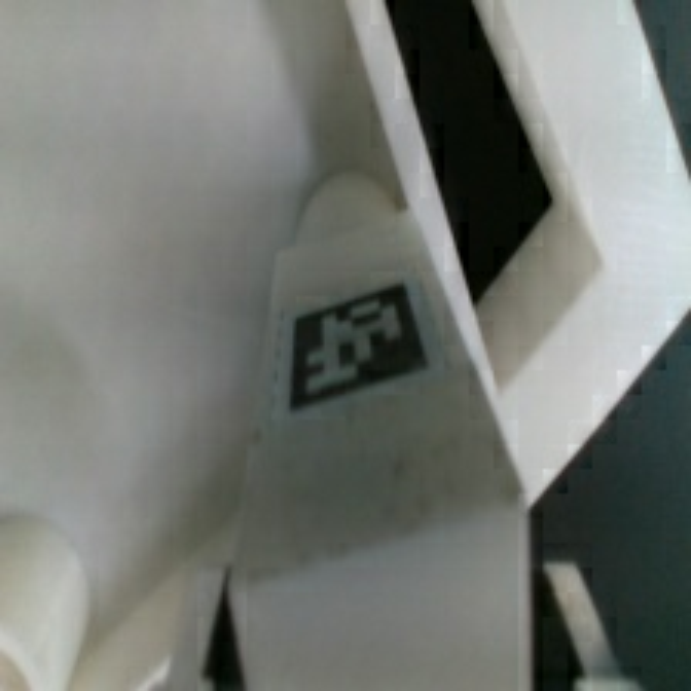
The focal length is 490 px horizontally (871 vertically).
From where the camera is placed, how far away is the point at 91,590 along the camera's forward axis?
0.15 m

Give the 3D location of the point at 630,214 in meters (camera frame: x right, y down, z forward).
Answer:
(0.061, -0.015, 0.107)

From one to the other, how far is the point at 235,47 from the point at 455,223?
0.06 meters

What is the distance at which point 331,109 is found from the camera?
0.12m

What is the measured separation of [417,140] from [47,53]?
0.300 ft

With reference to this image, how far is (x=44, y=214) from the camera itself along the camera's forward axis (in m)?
0.13

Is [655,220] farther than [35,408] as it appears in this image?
No

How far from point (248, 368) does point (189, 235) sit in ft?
0.08

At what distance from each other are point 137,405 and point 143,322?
15 millimetres

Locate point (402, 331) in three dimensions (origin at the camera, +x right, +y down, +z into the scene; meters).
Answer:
(0.008, -0.001, 0.073)

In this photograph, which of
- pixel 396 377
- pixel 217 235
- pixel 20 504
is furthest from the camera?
pixel 20 504

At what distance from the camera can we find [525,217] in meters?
0.13

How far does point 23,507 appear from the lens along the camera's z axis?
0.484ft

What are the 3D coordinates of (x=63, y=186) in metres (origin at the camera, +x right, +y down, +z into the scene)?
(-0.075, -0.022, 0.127)

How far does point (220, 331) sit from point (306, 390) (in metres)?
0.06

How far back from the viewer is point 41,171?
0.414ft

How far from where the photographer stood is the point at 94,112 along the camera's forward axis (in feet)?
0.40

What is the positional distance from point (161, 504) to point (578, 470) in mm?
126

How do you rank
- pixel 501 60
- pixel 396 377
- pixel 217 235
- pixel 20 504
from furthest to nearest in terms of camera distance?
pixel 20 504 > pixel 217 235 > pixel 501 60 > pixel 396 377

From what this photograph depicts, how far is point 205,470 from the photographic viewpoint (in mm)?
135

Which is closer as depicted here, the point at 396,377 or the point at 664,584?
the point at 396,377

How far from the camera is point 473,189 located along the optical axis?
0.13 metres

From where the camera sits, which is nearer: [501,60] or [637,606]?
[501,60]
